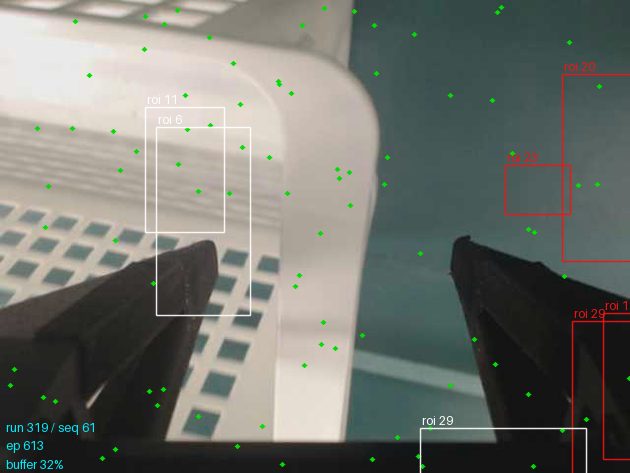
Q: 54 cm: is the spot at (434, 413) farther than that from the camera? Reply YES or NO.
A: NO
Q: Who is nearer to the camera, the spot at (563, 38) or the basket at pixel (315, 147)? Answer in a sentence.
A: Of the spot at (563, 38) and the basket at pixel (315, 147), the lower depth value goes to the basket at pixel (315, 147).
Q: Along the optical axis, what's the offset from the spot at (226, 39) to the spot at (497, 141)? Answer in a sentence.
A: Relative to the camera, the spot at (497, 141) is deeper than the spot at (226, 39) by 12.7 cm.
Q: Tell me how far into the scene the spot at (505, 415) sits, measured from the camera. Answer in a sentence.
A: Measured from the camera, the spot at (505, 415) is 12.8 cm away.
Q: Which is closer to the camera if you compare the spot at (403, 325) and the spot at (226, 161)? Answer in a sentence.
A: Between the spot at (403, 325) and the spot at (226, 161), the one closer to the camera is the spot at (226, 161).
